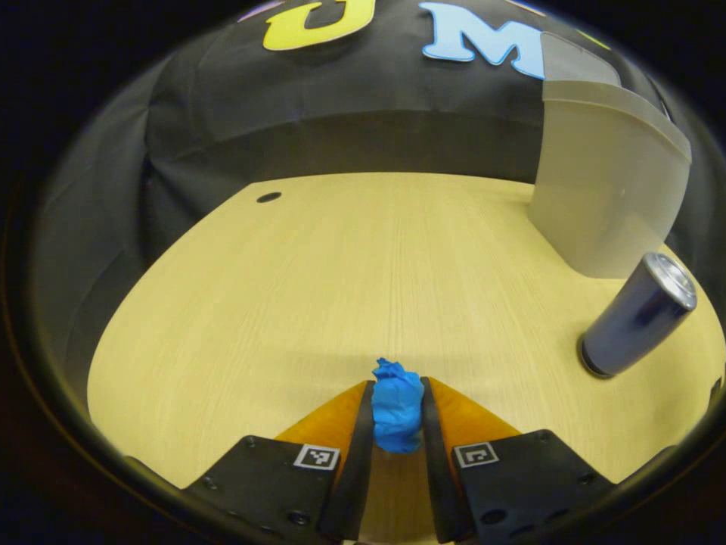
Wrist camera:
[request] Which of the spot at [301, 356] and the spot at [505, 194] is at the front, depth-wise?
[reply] spot at [301, 356]
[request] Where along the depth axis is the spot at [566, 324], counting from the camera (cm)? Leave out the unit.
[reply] 17.1
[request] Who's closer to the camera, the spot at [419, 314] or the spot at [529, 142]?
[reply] spot at [419, 314]
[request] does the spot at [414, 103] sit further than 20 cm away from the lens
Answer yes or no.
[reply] Yes.
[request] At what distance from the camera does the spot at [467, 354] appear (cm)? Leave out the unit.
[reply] 16.9
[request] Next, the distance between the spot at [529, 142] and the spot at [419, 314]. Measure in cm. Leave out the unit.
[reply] 53.8
